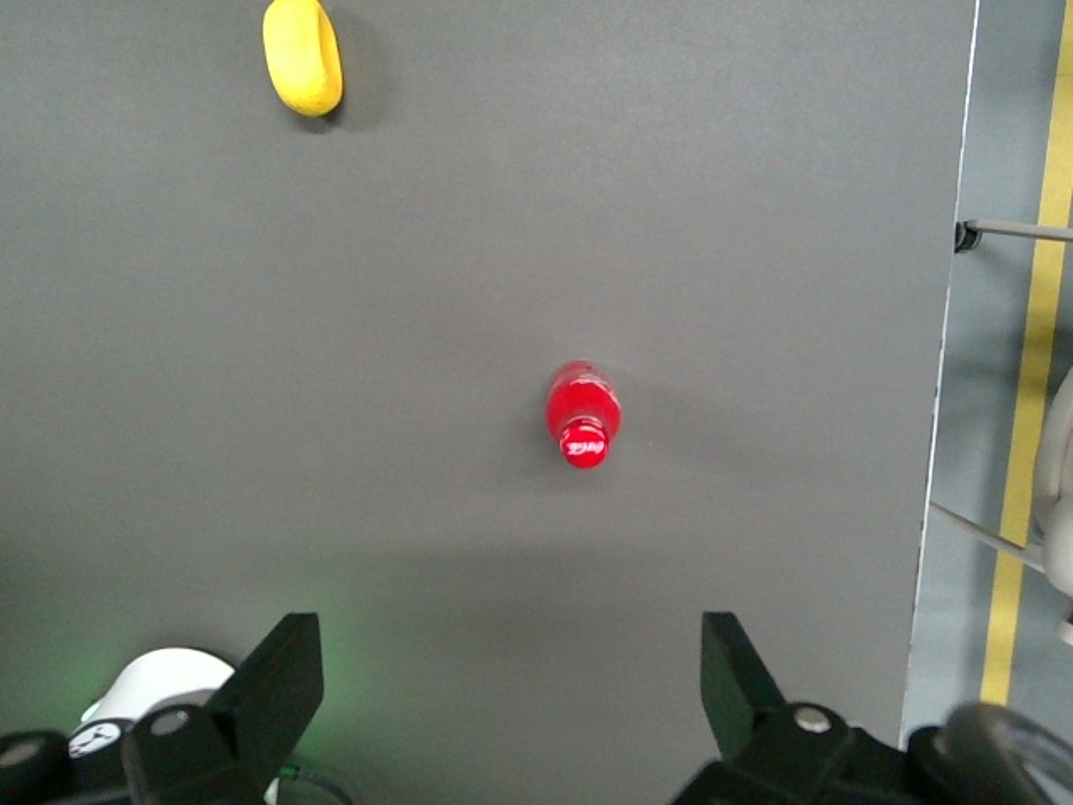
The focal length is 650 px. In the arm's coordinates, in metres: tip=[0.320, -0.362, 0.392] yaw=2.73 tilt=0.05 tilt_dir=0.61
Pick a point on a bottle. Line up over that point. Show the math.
Bottle: pixel (582, 415)
Going straight down, the gripper lands at: (544, 407)
Offset right in the picture ≈ 0.025 m
Offset up in the picture ≈ 0.003 m
Picture right, in the arm's axes = (cos(yaw), sin(yaw)) = (cos(2.73), sin(2.73)) = (-0.916, 0.400)
Picture up, in the arm's axes = (-sin(yaw), cos(yaw)) = (-0.400, -0.916)
Move = offset right × picture right + offset up × picture up = 0.025 × (-0.916, 0.400) + 0.003 × (-0.400, -0.916) = (-0.024, 0.007) m
Goal = tip + move = (0.320, -0.362) + (-0.024, 0.007) = (0.296, -0.355) m
Distance to move = √((-0.024)² + 0.007²) = 0.025 m
Lined up to begin with (within 0.02 m)? 0.025 ≥ 0.02, so no
